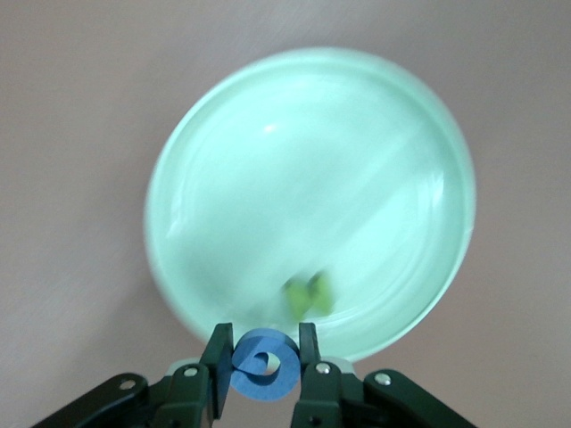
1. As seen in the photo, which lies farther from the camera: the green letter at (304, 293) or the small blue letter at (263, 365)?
green letter
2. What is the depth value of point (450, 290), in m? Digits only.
0.260
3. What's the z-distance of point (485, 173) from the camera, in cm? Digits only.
23.7
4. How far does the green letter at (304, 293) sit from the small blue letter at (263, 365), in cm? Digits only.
9.7
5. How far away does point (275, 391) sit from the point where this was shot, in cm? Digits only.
14.5
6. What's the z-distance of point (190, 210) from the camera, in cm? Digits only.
21.7
